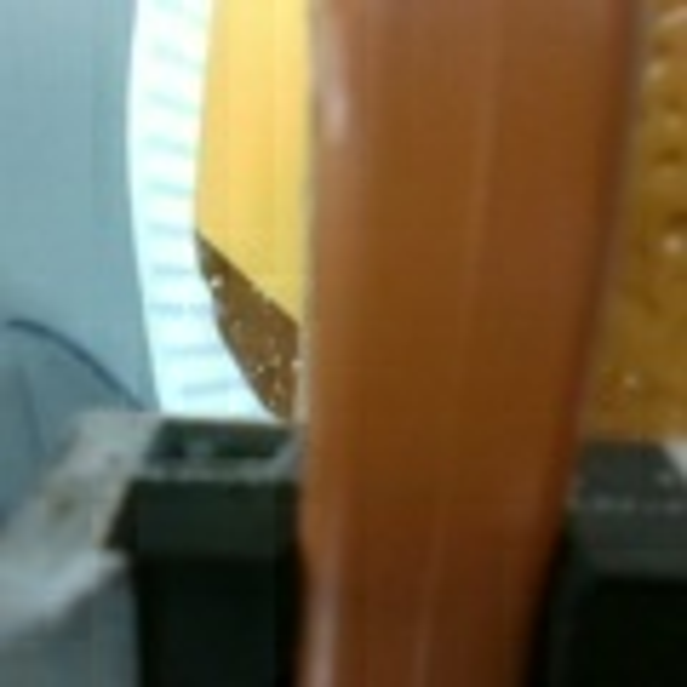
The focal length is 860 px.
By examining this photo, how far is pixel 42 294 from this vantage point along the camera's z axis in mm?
275

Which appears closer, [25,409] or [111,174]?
[111,174]

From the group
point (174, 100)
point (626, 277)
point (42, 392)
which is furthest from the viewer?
point (42, 392)

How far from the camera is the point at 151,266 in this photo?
18.8cm

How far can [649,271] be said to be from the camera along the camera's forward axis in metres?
0.100

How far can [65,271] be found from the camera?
0.262 m

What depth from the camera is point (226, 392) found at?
17.9 cm

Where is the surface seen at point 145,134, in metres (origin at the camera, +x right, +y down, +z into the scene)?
(-0.046, -0.048, 0.178)

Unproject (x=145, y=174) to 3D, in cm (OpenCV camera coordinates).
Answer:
(-4.7, -4.1, 18.2)

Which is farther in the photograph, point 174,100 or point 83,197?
point 83,197

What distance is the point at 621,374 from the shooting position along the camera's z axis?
10.5cm

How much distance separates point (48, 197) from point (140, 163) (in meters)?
0.091

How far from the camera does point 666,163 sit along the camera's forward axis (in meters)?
0.096

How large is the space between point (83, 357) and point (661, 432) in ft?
0.661

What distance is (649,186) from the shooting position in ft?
0.321

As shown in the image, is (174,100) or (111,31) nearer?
(174,100)

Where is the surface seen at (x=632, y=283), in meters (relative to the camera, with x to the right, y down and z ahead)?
(0.030, -0.010, 0.101)

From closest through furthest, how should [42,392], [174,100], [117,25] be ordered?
[174,100] → [117,25] → [42,392]

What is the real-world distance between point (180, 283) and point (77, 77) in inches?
3.40

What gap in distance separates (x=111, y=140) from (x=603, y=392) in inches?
6.60

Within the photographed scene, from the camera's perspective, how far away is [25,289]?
282 millimetres

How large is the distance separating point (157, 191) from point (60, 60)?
0.084 metres

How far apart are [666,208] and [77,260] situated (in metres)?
0.198
